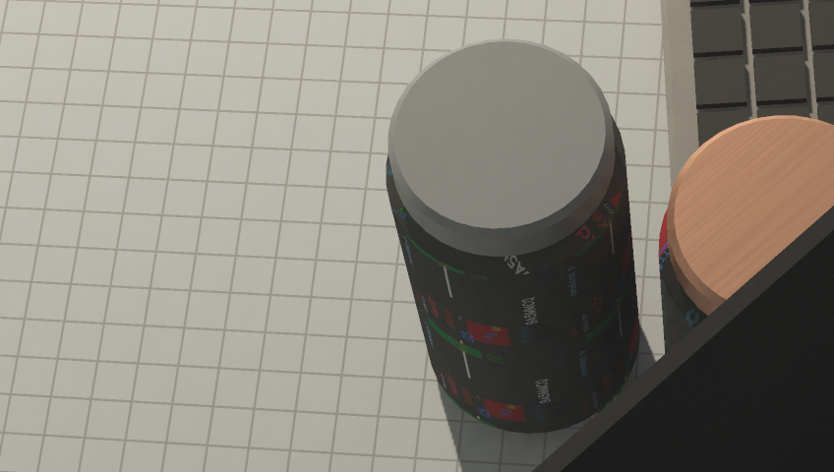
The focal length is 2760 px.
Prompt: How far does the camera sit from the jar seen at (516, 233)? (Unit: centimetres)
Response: 73.2cm.

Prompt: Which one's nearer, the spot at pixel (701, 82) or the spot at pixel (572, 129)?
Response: The spot at pixel (572, 129).

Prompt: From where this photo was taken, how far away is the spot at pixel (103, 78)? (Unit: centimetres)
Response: 92.8cm.

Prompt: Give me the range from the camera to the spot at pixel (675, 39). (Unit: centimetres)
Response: 89.5cm.

